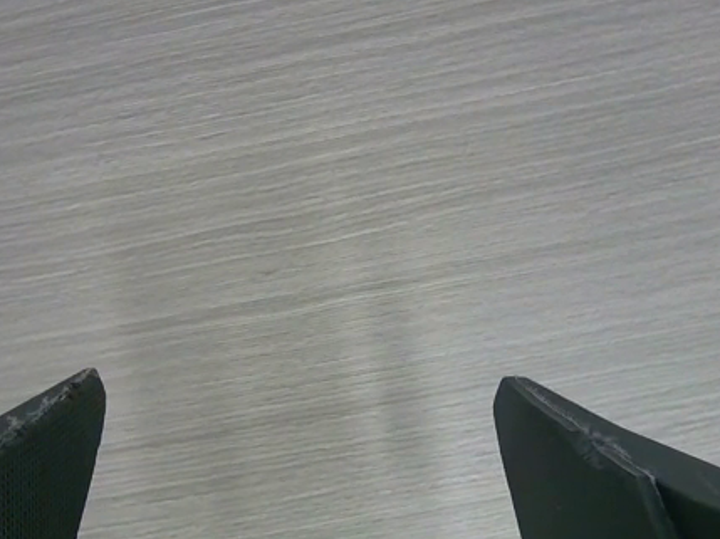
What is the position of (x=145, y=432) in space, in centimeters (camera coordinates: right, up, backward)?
(-12.0, -9.1, -35.6)

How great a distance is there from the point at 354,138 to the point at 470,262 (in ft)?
0.33

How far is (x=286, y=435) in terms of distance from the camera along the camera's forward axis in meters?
0.36

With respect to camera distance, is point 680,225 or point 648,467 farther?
point 680,225

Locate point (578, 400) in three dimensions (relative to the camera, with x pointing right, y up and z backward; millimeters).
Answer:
(118, -71, -359)

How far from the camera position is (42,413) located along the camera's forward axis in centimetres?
11.2

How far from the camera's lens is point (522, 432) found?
13.4 cm

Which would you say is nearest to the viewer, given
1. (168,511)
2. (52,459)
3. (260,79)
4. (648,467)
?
(648,467)

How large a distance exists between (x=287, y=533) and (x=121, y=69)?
0.961ft

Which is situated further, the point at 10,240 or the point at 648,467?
the point at 10,240

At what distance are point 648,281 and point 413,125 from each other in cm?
15.9

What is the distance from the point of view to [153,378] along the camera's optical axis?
363 mm

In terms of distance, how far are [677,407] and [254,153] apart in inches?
10.83

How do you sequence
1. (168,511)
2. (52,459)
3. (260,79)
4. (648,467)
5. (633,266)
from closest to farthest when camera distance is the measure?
(648,467) < (52,459) < (168,511) < (633,266) < (260,79)

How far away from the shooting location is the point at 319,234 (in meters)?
0.38

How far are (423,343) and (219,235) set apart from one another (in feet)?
0.43

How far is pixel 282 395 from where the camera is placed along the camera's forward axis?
1.183 ft

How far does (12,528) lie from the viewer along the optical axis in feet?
0.32

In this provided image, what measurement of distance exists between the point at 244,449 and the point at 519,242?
19.2 cm

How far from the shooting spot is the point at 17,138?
1.300ft

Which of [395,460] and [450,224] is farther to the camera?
[450,224]

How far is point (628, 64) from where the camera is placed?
0.40 metres

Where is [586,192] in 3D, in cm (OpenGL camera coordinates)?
(12.8, 4.3, -38.6)
